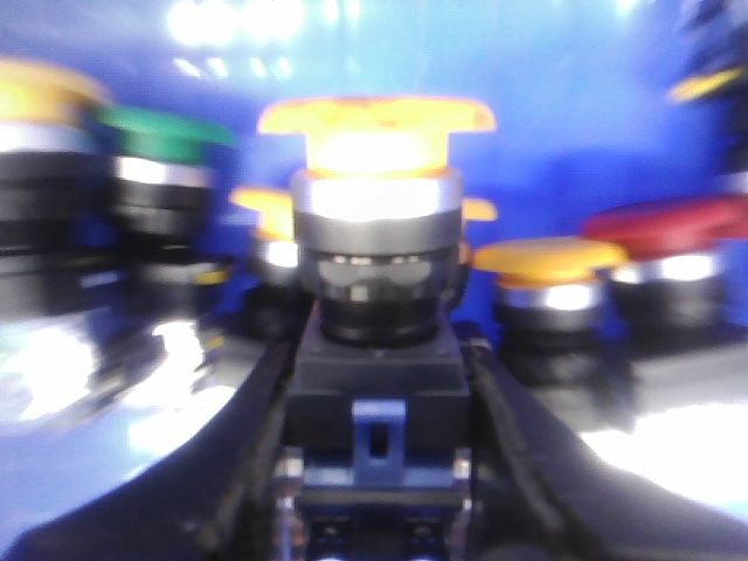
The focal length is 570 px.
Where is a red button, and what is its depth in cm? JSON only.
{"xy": [669, 227], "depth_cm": 14.2}
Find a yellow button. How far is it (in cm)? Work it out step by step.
Position in the image: (535, 262)
Endpoints: (475, 266), (625, 256)
Span in the image = sqrt((625 - 475)^2 + (266 - 256)^2) = 150 px
Actual span: about 3.9 cm
Depth = focal length * actual span / span in the image = 570 * 3.9 / 150 = 14.8 cm
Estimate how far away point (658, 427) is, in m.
0.150
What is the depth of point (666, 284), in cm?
14.7
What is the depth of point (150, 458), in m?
0.183
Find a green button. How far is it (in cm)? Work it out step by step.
Position in the image: (154, 134)
Endpoints: (160, 161), (168, 113)
Span in the image = sqrt((168 - 160)^2 + (161 - 113)^2) = 49 px
Actual span: about 1.2 cm
Depth = focal length * actual span / span in the image = 570 * 1.2 / 49 = 14.0 cm
